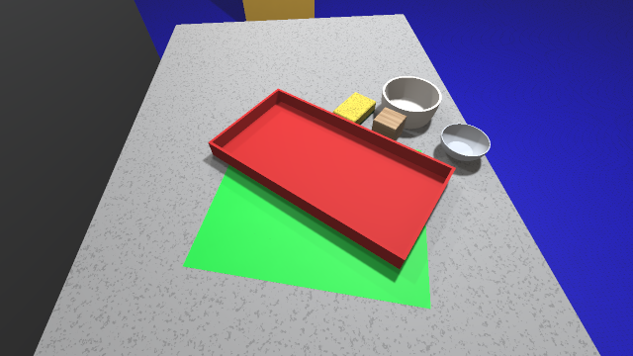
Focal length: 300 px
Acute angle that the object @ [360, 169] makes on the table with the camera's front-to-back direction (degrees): 54
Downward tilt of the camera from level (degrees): 52
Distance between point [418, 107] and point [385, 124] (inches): 6
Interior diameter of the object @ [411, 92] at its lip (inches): 4
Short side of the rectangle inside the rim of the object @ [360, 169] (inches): 8
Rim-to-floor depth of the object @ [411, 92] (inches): 2
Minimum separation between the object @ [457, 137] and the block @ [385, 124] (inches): 3
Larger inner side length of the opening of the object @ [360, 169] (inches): 16
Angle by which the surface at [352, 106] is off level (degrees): 0
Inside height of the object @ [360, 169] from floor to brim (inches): 1
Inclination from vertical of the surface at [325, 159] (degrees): 90
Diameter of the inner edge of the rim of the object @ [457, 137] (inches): 3
